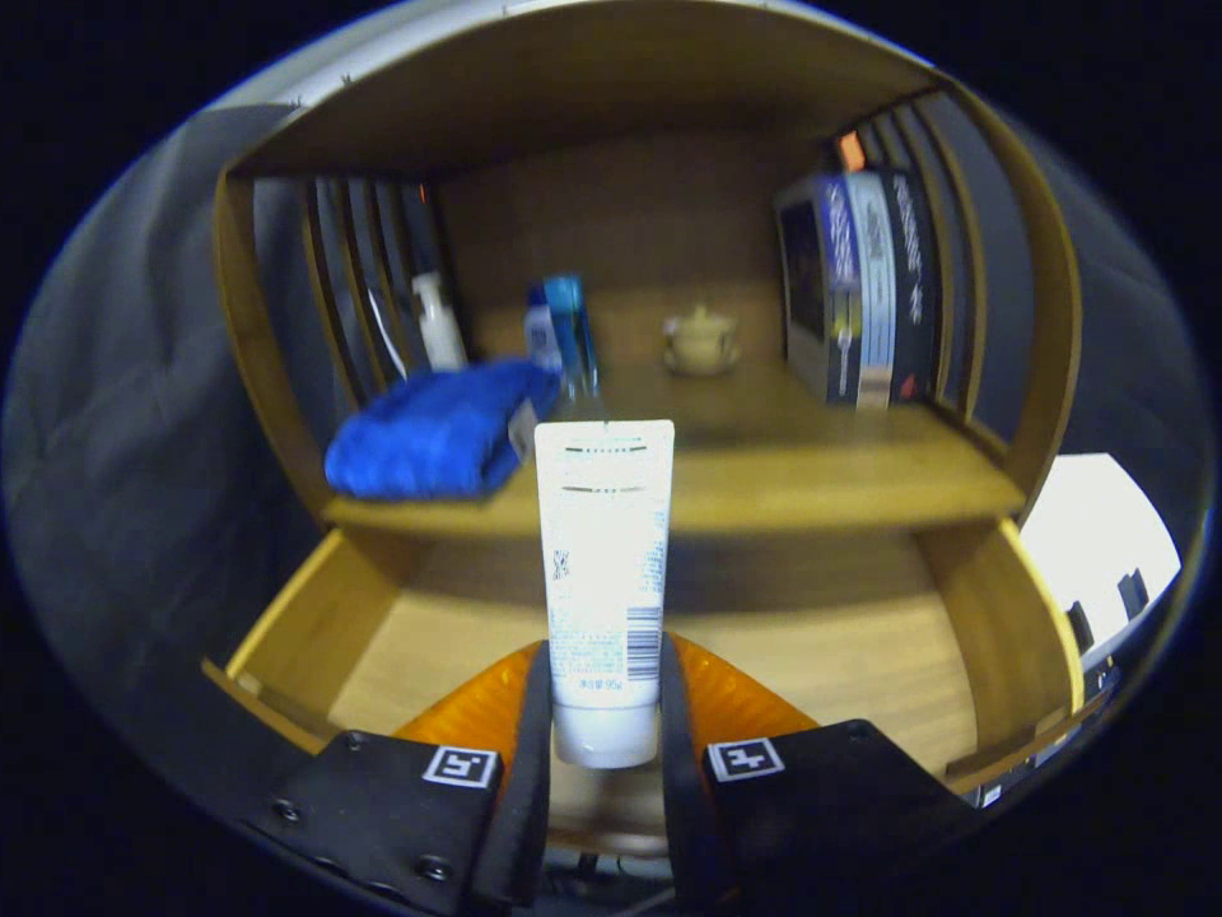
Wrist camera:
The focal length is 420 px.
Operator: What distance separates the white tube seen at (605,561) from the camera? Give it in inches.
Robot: 4.5
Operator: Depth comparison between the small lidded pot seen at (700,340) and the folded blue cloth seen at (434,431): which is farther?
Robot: small lidded pot
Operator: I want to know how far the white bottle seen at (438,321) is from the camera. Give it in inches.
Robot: 16.7
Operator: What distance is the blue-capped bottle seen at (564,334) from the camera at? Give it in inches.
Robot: 17.6
